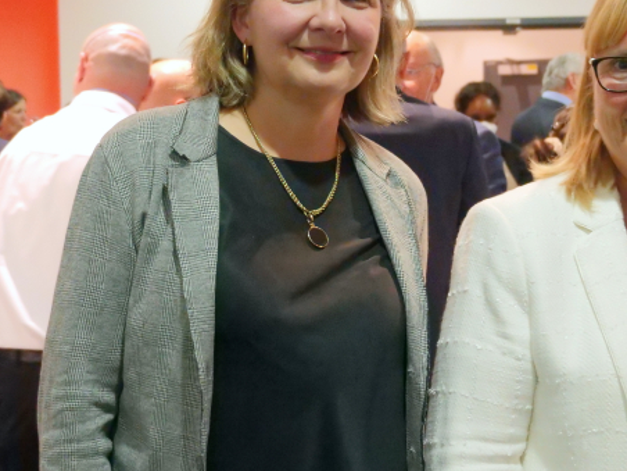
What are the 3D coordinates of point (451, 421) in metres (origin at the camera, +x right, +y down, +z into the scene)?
(0.21, 0.28, 1.60)

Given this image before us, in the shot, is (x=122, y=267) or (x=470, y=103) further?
(x=470, y=103)

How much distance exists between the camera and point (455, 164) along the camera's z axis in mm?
3189

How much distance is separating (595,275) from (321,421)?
0.47m

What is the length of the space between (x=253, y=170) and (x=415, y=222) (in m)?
0.33

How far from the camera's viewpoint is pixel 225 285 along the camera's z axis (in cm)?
156

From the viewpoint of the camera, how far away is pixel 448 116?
3.16 m

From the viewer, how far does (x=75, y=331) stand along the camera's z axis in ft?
5.03

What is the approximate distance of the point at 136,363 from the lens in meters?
1.56

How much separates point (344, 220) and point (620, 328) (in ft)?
1.49

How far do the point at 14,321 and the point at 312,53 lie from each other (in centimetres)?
197

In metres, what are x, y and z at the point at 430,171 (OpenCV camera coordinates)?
(0.35, -0.19, 3.14)

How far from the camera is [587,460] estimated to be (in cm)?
155

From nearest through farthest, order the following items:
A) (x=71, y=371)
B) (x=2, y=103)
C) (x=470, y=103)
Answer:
(x=71, y=371)
(x=2, y=103)
(x=470, y=103)

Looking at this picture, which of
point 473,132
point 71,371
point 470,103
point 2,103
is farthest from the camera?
point 470,103

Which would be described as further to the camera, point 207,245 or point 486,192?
point 486,192

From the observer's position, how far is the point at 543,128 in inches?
196

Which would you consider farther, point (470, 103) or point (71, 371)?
point (470, 103)

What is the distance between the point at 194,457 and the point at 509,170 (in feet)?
14.4

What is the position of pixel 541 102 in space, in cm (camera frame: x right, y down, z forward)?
(108, -63, 501)

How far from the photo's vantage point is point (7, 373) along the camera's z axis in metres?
3.36

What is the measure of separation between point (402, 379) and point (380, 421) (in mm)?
77

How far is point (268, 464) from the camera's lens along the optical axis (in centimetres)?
158
